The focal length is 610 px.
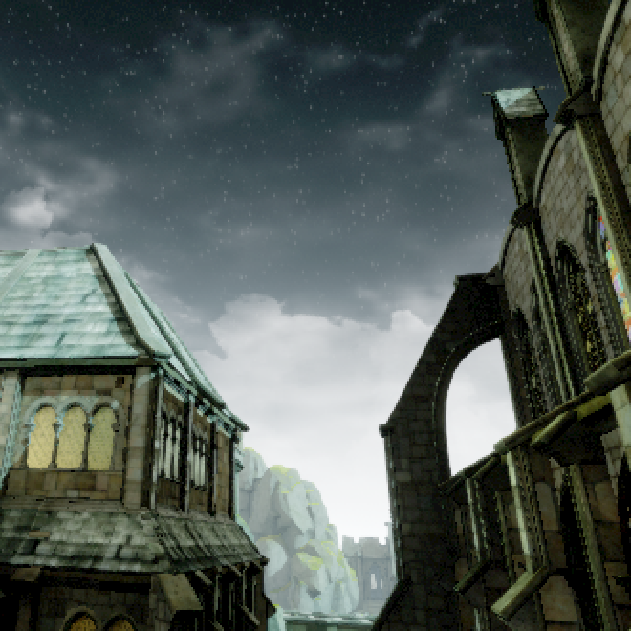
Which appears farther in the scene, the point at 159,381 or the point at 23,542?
the point at 159,381

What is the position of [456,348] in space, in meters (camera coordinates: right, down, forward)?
(5.13, 1.01, 25.93)

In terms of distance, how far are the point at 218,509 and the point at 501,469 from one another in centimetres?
1456

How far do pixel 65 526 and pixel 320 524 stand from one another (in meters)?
72.7

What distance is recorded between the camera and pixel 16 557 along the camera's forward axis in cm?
1594

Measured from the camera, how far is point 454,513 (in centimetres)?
2409

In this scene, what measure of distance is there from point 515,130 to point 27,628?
20.8 metres

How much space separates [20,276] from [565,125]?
1927 centimetres

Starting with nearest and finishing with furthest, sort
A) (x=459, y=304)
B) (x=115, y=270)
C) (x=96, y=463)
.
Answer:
(x=115, y=270)
(x=459, y=304)
(x=96, y=463)

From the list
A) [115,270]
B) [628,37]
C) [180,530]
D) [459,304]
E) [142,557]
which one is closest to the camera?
[628,37]

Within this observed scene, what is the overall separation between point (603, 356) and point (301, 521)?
234ft

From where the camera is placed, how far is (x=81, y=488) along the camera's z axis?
57.6 ft

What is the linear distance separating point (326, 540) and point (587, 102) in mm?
78169

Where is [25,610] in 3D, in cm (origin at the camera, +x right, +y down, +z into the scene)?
(-725, 714, 1550)

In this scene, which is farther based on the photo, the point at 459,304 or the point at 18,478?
the point at 459,304

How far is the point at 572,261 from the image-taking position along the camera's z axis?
768 inches

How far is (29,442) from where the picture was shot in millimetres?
18064

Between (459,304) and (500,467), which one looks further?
(459,304)

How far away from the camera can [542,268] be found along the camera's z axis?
68.0ft

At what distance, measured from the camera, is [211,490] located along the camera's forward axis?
25.4 metres

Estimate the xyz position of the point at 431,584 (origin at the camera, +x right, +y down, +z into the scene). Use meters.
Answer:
(3.47, 8.68, 23.69)

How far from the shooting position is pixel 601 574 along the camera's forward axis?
9947 mm

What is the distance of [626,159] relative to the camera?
14.7 metres
